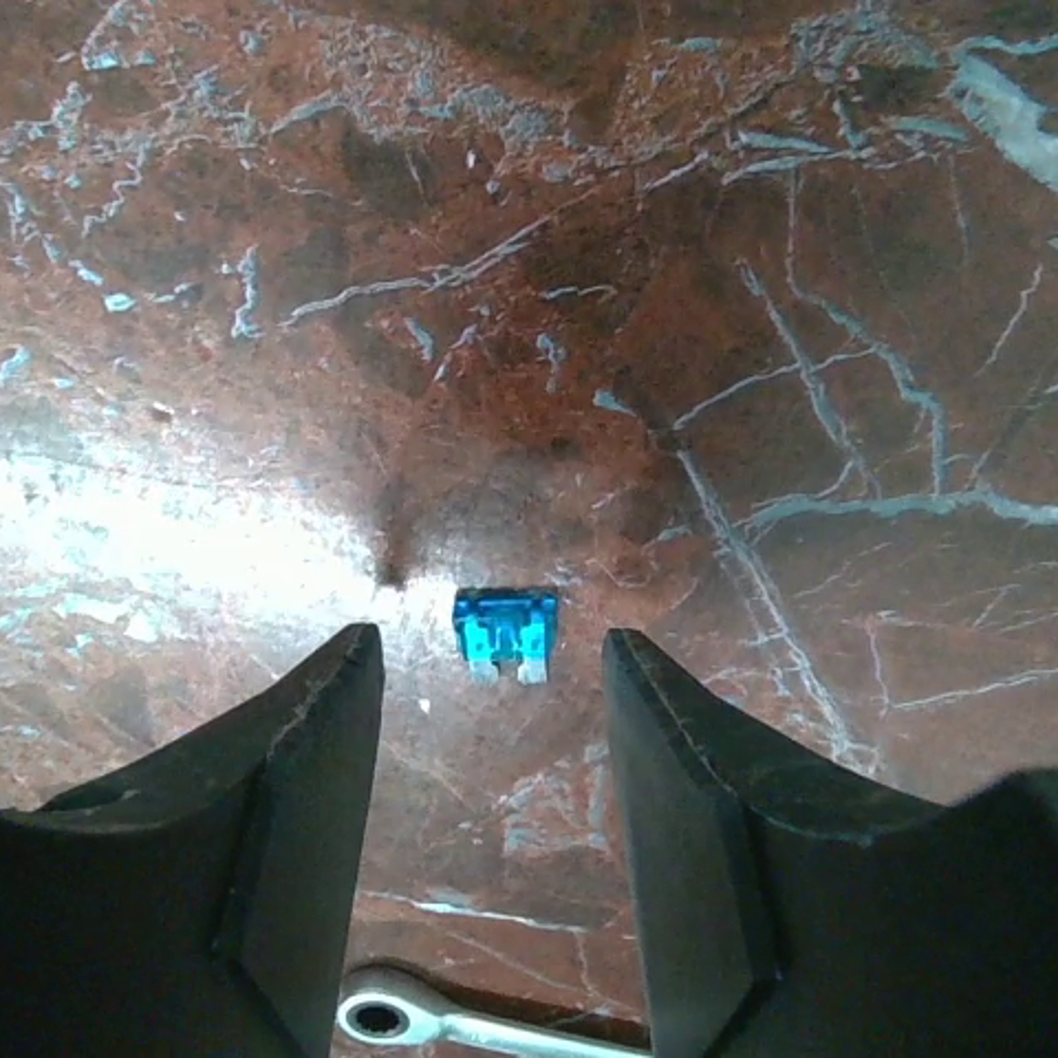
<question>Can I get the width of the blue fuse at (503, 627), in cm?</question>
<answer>Around 1.8 cm.</answer>
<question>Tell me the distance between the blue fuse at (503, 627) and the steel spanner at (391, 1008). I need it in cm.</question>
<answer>Around 11.9 cm.</answer>
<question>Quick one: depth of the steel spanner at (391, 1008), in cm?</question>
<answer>Around 21.4 cm.</answer>
